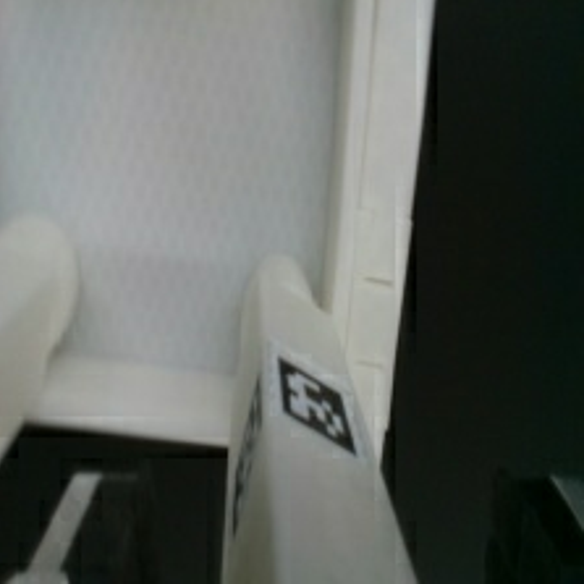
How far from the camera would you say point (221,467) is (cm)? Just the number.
20.4
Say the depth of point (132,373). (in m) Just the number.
0.180
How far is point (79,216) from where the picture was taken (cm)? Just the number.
17.3
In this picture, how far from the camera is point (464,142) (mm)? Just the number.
186
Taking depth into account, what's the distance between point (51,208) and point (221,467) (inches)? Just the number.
3.9
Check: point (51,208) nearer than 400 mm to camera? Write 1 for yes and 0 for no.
1
